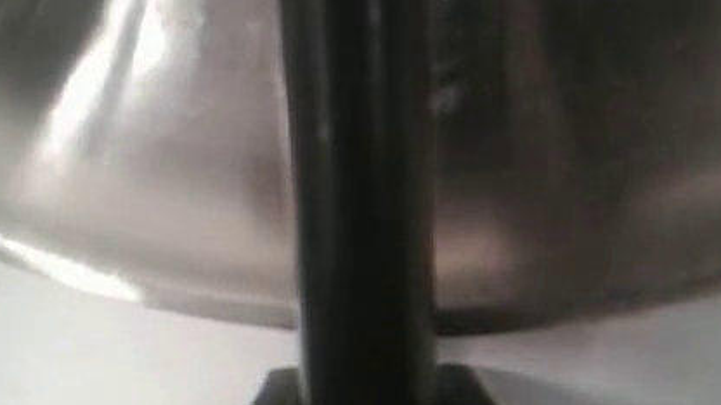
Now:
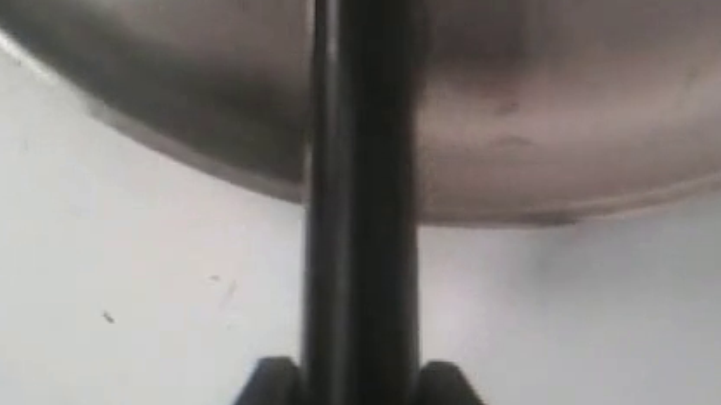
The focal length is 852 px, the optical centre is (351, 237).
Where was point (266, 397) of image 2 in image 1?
on the gripper
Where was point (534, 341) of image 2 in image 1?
out of view
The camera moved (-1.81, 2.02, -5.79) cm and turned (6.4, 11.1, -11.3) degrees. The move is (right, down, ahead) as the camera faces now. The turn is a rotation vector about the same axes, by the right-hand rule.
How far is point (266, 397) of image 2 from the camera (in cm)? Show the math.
In image 1: it moves with the camera, so can't triangulate
Estimated depth ≈ 10.6 cm
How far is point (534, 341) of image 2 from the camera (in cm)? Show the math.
In image 1: out of view, so can't triangulate
Estimated depth ≈ 17.3 cm
